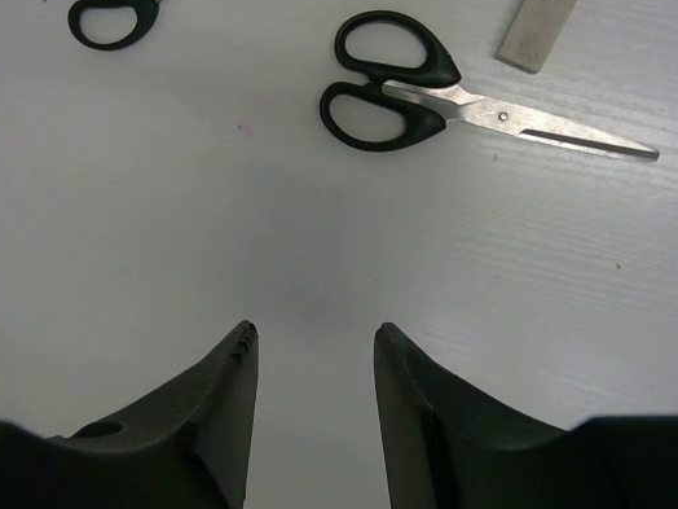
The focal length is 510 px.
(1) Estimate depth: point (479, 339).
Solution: 27.1 cm
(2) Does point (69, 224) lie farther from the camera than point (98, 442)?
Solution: yes
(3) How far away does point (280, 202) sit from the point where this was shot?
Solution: 27.3 cm
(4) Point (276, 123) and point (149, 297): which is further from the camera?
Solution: point (149, 297)
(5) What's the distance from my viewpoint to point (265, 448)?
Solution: 31.4 cm
